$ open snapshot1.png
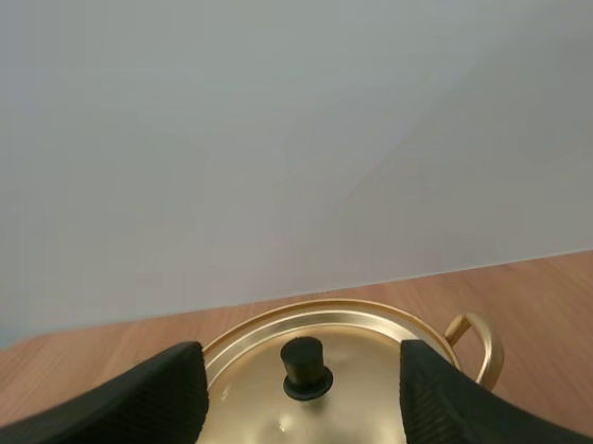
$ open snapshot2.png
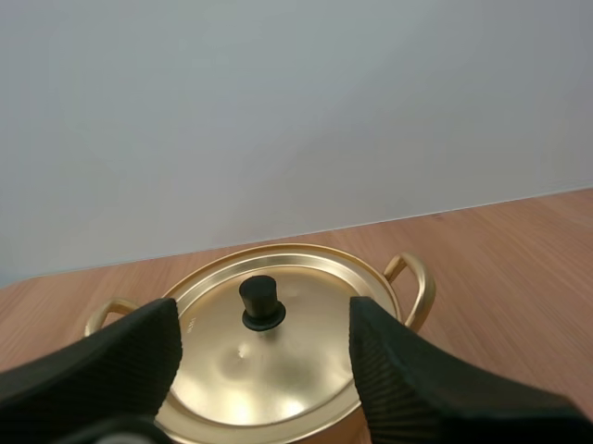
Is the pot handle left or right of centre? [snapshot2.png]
left
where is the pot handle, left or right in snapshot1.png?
right
